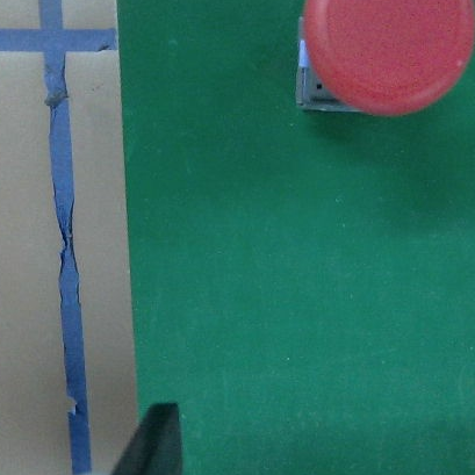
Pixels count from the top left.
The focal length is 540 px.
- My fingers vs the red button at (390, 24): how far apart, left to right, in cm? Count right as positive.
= 1.0
